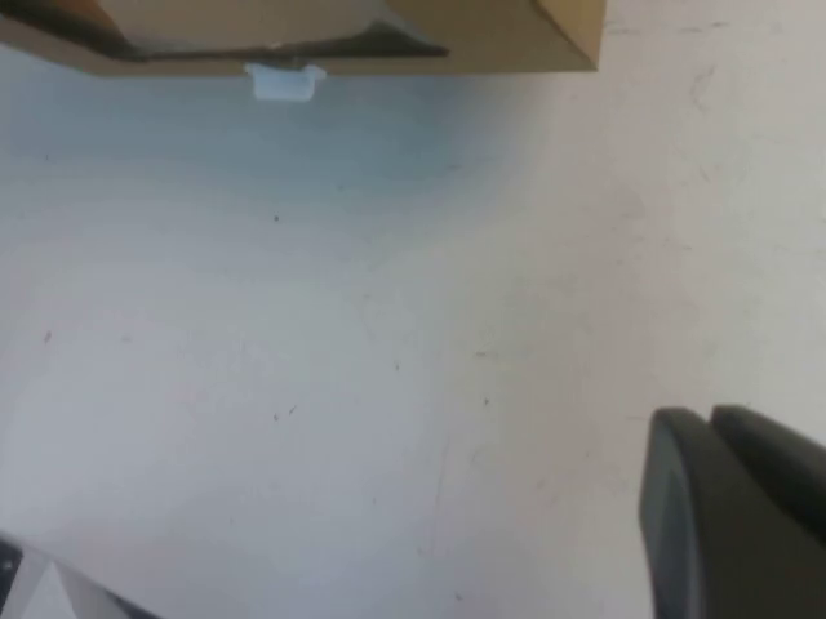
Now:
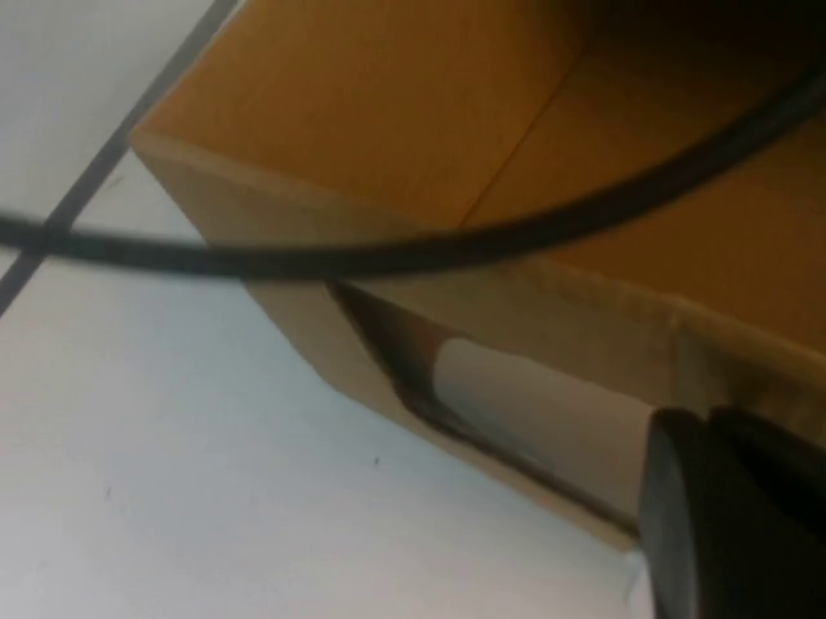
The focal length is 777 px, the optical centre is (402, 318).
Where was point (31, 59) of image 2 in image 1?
out of view
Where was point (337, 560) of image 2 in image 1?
[184, 104]
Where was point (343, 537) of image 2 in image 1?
[184, 88]
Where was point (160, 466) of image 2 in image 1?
[48, 114]
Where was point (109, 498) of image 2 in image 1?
[21, 152]
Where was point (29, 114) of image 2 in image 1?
out of view
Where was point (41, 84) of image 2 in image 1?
out of view
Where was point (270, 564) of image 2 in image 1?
[141, 131]
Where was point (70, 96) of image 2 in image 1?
out of view
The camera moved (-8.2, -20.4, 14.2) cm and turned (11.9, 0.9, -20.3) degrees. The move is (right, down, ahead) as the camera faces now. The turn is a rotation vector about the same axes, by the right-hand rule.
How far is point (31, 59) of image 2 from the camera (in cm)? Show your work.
In image 1: out of view, so can't triangulate
Depth by eye ≈ 81.5 cm
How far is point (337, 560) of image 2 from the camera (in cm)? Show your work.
In image 1: (184, 104)
Lens distortion: small
With the camera's turn undone = (184, 104) rotated by (-11.9, -0.9, 20.3) degrees = (238, 206)
Shift in y = 206 - 560 = -354 px
Pixels from centre = 206 - 318 = -112 px
Depth = (focal length * move down - pixels from centre * move ahead) / shift = (777 * (-20.4) - (-112) * 14.2) / (-354) = (-15850.8 - (-1590.4)) / (-354) = -14260.4 / (-354) = 40.3 cm
